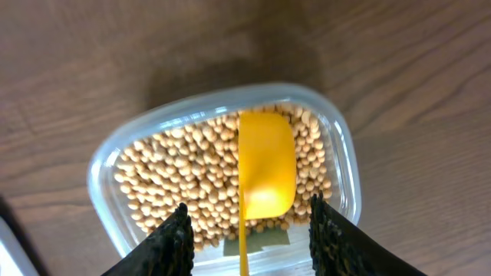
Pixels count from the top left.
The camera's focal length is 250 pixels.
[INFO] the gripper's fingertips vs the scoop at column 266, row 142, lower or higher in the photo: Lower.
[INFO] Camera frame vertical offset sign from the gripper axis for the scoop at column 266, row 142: Up.
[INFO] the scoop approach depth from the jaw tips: 1.8 in.
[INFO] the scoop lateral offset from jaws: 0.5 in to the right.
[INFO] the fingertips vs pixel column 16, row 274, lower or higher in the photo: Higher.
